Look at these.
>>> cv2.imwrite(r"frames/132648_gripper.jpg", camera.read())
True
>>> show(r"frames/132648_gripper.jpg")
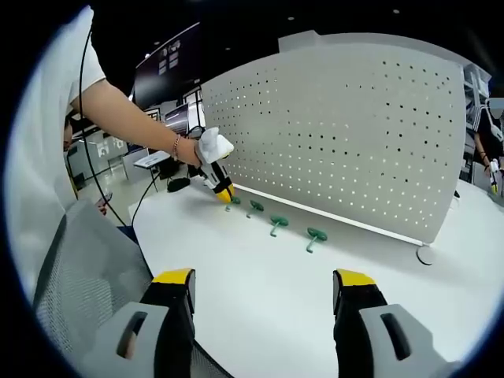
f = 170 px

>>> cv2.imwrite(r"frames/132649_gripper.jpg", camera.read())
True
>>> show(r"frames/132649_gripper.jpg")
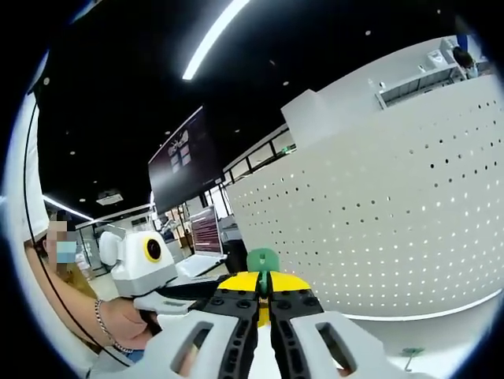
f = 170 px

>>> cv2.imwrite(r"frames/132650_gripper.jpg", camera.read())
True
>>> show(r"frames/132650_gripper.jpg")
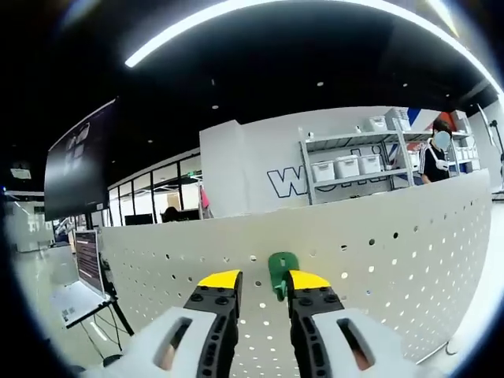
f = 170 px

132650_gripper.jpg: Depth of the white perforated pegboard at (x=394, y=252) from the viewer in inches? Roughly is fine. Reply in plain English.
Somewhere near 4 in.
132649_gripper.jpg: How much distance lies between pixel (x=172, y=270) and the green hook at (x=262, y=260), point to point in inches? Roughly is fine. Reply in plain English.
Around 5 in, point to point.
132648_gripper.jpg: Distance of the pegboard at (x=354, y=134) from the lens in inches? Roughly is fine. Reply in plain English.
Maybe 10 in.
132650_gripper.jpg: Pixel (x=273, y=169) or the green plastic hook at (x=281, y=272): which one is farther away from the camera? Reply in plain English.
Pixel (x=273, y=169) is more distant.
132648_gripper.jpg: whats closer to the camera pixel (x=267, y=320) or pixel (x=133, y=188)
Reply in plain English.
Pixel (x=267, y=320) is the nearer one.
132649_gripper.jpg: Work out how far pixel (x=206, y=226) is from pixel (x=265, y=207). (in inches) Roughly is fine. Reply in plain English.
Roughly 21 in.
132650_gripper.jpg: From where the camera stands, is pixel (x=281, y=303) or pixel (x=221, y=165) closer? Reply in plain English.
It looks like pixel (x=281, y=303) is nearer.
